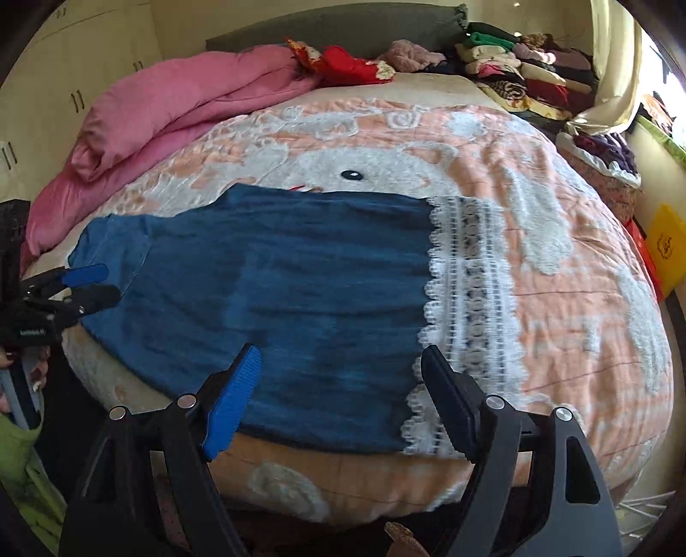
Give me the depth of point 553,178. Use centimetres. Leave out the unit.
26.7
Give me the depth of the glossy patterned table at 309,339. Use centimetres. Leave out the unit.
can't see any glossy patterned table
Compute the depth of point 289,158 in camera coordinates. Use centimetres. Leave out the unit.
36.1
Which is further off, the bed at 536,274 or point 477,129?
point 477,129
